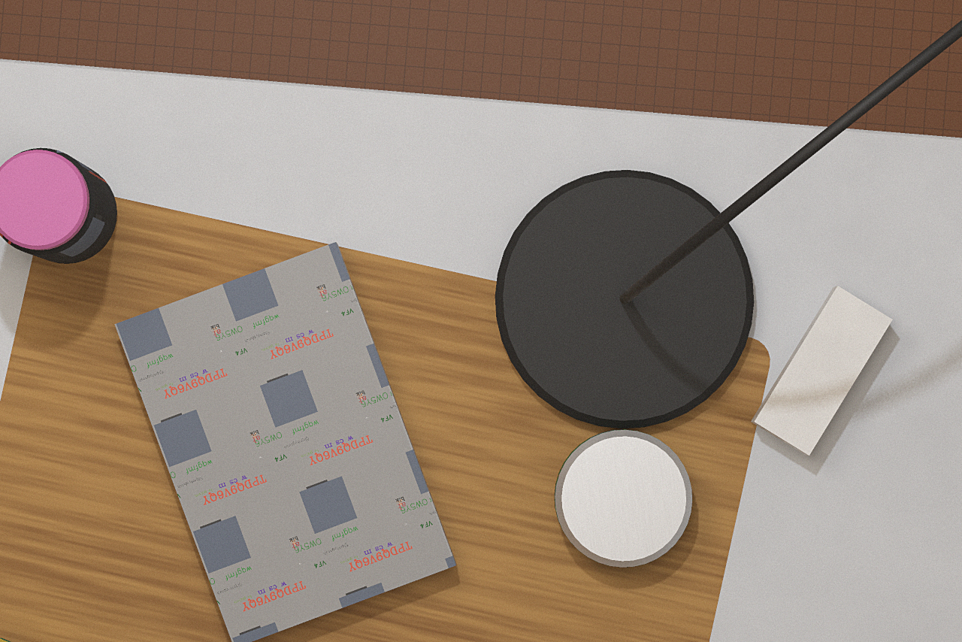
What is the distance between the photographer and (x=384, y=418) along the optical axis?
83.35 inches

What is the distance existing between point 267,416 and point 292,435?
20 millimetres

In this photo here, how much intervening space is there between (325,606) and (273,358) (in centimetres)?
15.7

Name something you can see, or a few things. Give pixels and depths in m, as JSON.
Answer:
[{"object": "jar", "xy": [55, 207], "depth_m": 2.002}, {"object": "book", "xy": [285, 444], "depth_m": 2.117}]

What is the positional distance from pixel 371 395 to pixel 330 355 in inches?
1.40

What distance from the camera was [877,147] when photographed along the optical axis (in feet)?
7.047

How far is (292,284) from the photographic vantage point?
212.0cm

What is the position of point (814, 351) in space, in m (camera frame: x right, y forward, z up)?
(0.207, 2.115, -0.019)

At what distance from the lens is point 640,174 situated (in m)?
2.133

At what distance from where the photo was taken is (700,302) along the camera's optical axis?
2.127m

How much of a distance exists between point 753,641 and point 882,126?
90.8cm

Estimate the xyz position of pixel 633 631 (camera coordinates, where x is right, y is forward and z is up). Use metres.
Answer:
(0.096, 2.140, -0.195)

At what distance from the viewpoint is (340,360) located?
2118 mm

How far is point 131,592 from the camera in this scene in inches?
84.31

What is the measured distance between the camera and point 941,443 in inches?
84.36
